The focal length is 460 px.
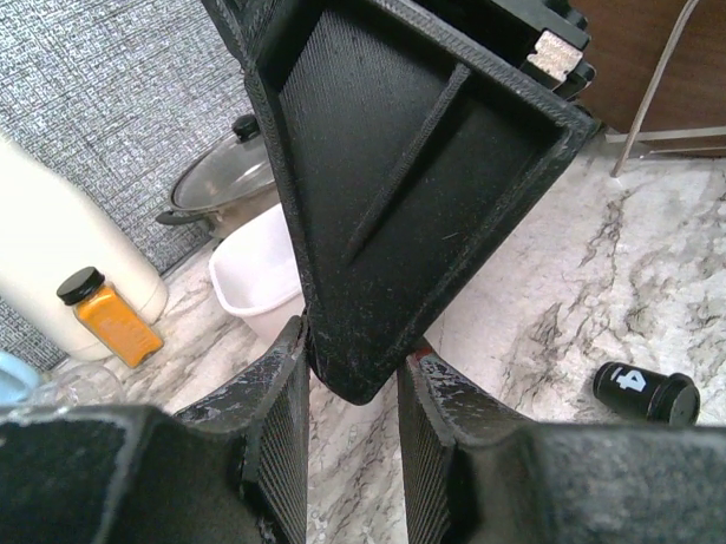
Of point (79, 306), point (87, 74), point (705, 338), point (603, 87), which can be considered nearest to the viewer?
point (705, 338)

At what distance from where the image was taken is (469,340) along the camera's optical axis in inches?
13.47

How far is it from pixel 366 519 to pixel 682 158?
1.291 ft

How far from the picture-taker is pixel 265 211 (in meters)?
0.489

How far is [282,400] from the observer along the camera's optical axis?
0.087 metres

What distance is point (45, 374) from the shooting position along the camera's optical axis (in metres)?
0.538

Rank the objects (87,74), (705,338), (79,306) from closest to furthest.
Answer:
1. (705,338)
2. (79,306)
3. (87,74)

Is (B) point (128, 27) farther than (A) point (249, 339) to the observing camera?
Yes

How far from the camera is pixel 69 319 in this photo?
19.05 inches

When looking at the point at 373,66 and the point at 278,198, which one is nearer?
the point at 373,66

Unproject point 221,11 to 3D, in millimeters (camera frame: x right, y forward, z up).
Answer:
(-28, 92, 52)

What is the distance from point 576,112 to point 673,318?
0.273 meters

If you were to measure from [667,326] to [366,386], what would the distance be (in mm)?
259

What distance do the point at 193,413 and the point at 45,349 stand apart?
65.4 centimetres

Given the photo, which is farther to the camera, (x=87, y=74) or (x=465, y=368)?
(x=87, y=74)

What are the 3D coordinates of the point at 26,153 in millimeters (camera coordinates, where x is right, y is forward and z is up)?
(-338, 460, 119)

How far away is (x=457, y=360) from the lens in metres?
0.333

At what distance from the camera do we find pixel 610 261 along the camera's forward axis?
1.136ft

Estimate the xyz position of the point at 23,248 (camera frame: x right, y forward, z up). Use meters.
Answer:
(-0.331, 0.445, 0.023)

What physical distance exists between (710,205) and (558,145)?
1.163 feet

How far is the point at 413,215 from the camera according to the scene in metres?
0.098

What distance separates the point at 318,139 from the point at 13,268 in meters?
0.484

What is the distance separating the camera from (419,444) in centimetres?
8.0
